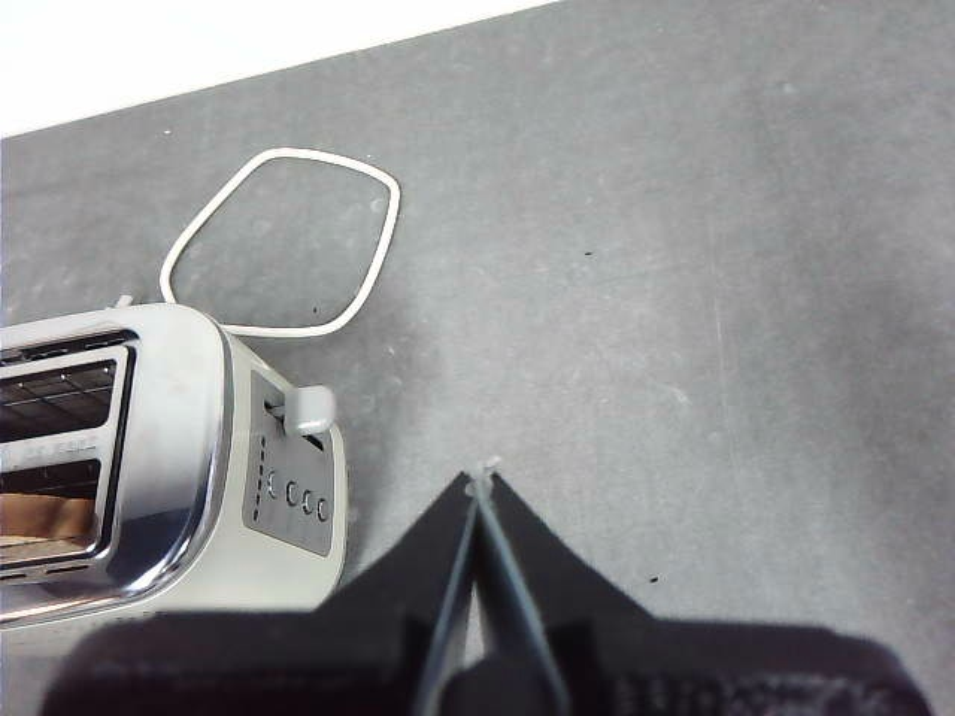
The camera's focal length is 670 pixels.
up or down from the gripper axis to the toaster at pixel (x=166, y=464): down
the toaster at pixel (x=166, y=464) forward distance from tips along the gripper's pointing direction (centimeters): 15.4
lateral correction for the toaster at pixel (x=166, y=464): left
